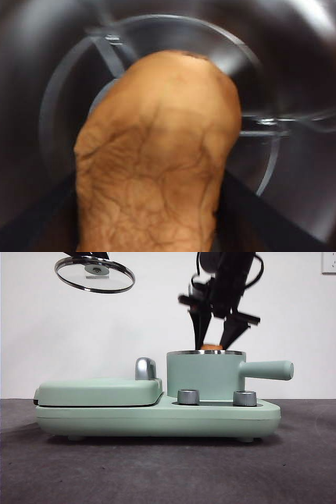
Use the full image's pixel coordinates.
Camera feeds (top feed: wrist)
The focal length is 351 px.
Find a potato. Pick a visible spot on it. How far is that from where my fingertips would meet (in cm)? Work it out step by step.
Where the fingertips would meet: pixel (148, 180), depth ≈ 12.3 cm
Potato: pixel (155, 175), depth ≈ 9.6 cm
Ahead = object depth − fingertip depth = 9.6 − 12.3 = -2.7 cm
Right of the fingertips ≈ 0.2 cm
Down from the fingertips ≈ -0.8 cm
Straight-line distance = √(ahead² + right² + down²) = √((-2.7)² + 0.2² + (-0.8)²) = 2.8 cm
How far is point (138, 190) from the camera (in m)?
0.097
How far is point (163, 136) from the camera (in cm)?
9.6
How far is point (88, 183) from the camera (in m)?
0.101
